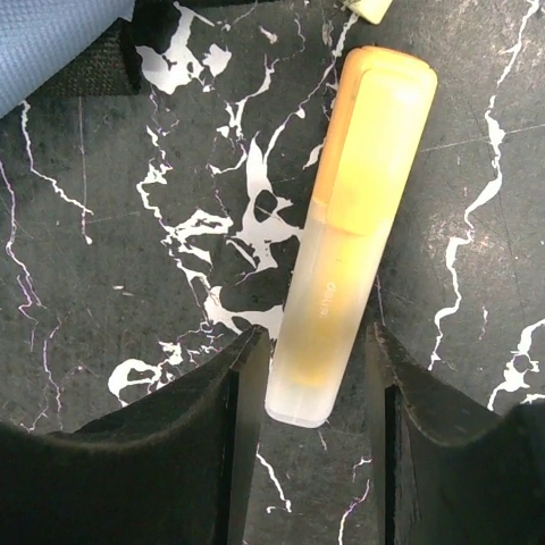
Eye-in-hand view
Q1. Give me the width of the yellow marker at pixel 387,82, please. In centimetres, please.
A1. Just about 2.1 centimetres.

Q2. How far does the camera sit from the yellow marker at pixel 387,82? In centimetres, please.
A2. Its depth is about 11.3 centimetres.

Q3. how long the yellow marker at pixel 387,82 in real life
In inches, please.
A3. About 4.4 inches.

